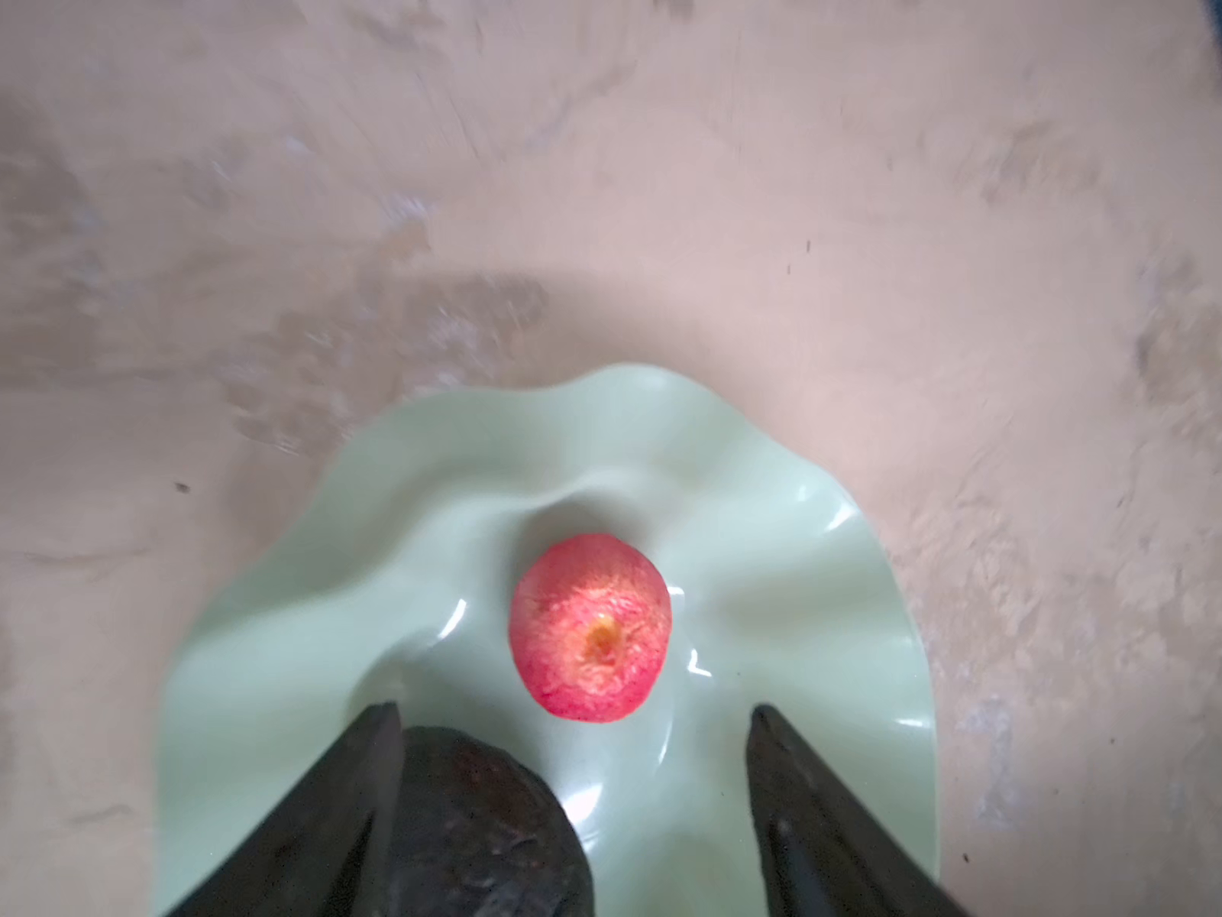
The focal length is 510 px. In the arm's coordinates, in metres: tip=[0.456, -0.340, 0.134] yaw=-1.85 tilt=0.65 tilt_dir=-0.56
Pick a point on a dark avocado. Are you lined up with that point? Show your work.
Dark avocado: pixel (492, 818)
Spot straight below the gripper: (525, 658)
Error right in the image ~ -0.009 m
Error up in the image ~ -0.039 m
Image right, in the arm's axes = (cos(yaw), sin(yaw)) = (cos(-1.85), sin(-1.85)) = (-0.276, -0.961)
Image up, in the arm's axes = (-sin(yaw), cos(yaw)) = (0.961, -0.276)
Move = error right * image right + error up * image up = -0.009 * (-0.276, -0.961) + (-0.039) * (0.961, -0.276) = (-0.035, 0.019) m
Goal = tip + move = (0.456, -0.340) + (-0.035, 0.019) = (0.421, -0.321) m
Distance to move = sqrt((-0.035)**2 + 0.019**2) = 0.040 m
Lined up (within 0.02 m)? 0.040 >= 0.02, so no
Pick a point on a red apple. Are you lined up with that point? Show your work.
Red apple: pixel (591, 627)
Spot straight below the gripper: (525, 658)
Error right in the image ~ 0.019 m
Error up in the image ~ 0.009 m
Image right, in the arm's axes = (cos(yaw), sin(yaw)) = (cos(-1.85), sin(-1.85)) = (-0.276, -0.961)
Image up, in the arm's axes = (-sin(yaw), cos(yaw)) = (0.961, -0.276)
Move = error right * image right + error up * image up = 0.019 * (-0.276, -0.961) + 0.009 * (0.961, -0.276) = (0.003, -0.021) m
Goal = tip + move = (0.456, -0.340) + (0.003, -0.021) = (0.459, -0.361) m
Distance to move = sqrt(0.003**2 + (-0.021)**2) = 0.021 m
Lined up (within 0.02 m)? 0.021 >= 0.02, so no
